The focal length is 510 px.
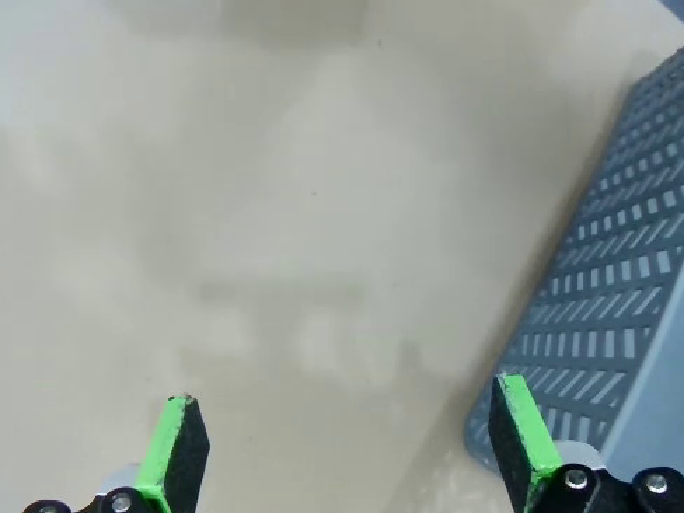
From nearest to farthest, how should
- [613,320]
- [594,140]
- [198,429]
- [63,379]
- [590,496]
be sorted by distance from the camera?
[590,496] < [198,429] < [613,320] < [63,379] < [594,140]

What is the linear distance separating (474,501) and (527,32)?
0.282 meters

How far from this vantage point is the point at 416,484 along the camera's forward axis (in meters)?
0.243

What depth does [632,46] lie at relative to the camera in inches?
11.95

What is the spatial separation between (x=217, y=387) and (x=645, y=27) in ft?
1.245

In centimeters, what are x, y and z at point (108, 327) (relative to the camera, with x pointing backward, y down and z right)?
(-23.4, 3.4, -11.6)

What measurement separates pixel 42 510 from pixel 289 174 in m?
0.200

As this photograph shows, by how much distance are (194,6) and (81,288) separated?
168 mm

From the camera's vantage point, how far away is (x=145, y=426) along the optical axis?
22.9cm

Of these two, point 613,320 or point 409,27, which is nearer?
point 613,320

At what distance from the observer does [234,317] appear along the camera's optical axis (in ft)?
0.797

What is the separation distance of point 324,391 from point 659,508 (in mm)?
183

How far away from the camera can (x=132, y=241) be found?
241mm

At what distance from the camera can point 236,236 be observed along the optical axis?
24.8cm

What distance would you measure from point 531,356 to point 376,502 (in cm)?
10.8

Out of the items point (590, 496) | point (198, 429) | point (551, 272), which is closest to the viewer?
point (590, 496)

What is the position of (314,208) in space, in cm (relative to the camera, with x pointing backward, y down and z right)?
(-25.5, -2.4, -1.4)

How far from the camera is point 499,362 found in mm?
253

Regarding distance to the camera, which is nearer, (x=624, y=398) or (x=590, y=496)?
(x=590, y=496)

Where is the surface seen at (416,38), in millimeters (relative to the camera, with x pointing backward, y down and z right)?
(-277, -127, 42)

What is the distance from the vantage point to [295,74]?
0.264 meters

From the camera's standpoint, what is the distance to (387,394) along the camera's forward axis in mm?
248
